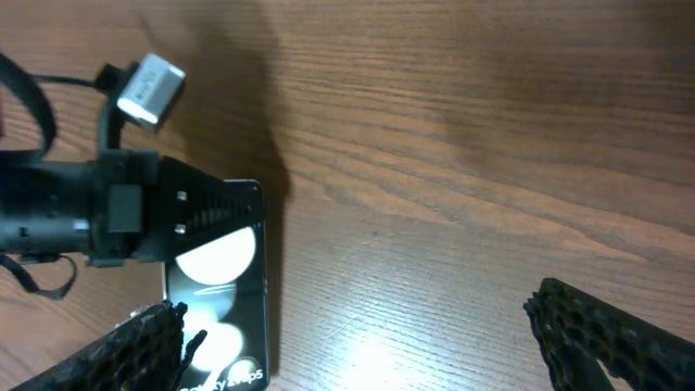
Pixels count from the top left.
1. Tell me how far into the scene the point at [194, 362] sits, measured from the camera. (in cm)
27.9 cm.
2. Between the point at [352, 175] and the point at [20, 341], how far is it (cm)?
43.8 cm.
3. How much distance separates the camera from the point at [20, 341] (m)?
0.400 m.
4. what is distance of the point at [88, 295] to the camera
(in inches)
14.4 in.
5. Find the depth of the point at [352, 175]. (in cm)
27.3 cm.
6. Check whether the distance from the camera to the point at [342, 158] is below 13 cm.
No.
